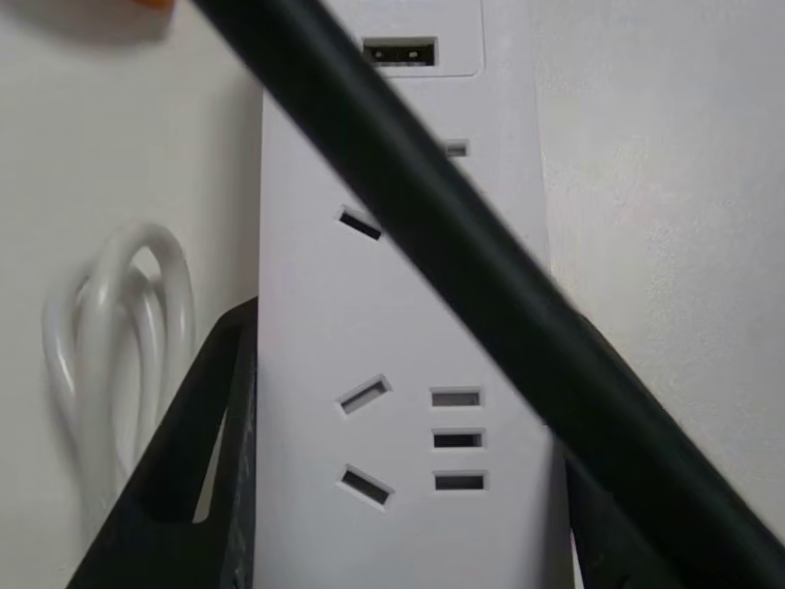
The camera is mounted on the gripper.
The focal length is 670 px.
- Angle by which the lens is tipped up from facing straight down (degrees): 16°
